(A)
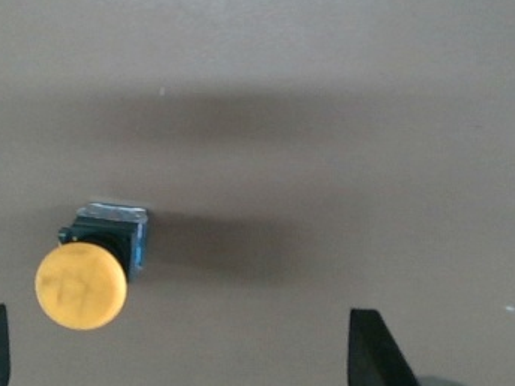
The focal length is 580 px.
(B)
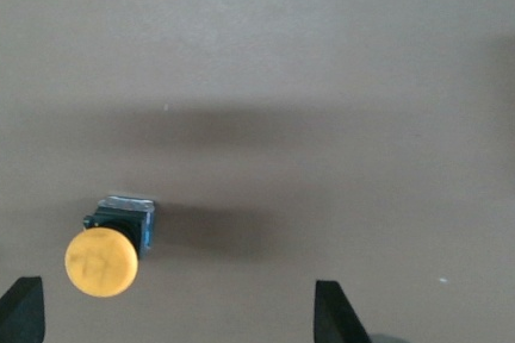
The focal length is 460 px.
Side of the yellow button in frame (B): left.
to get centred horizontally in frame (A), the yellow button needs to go right.
